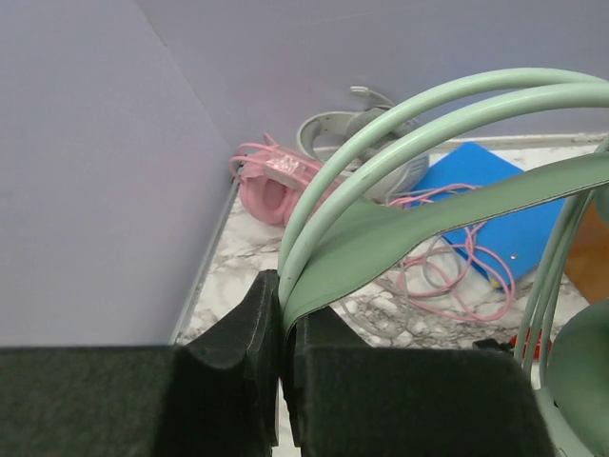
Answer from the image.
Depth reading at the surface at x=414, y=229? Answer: 10.2 centimeters
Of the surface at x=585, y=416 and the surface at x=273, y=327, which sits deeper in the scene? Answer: the surface at x=585, y=416
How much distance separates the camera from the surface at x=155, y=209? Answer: 59.1 centimeters
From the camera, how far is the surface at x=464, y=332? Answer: 45.8 centimeters
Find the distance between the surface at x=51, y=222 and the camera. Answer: 43.8 centimeters
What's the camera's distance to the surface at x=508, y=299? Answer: 45.4 centimeters
